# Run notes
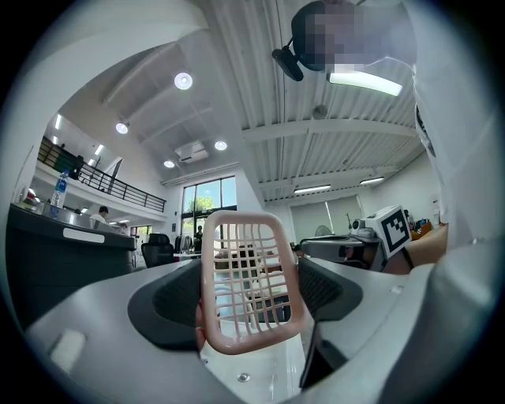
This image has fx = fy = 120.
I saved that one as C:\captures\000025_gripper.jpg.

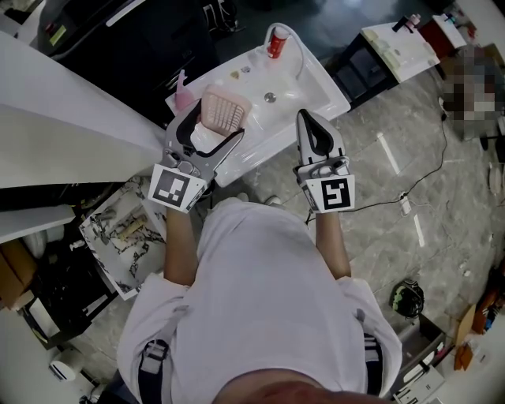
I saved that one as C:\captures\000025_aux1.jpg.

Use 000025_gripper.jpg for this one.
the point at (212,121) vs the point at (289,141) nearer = point at (289,141)
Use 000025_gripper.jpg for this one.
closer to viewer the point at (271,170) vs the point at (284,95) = point at (284,95)
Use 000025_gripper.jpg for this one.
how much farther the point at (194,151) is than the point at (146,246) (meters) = 3.7
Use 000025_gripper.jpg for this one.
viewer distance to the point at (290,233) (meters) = 4.8
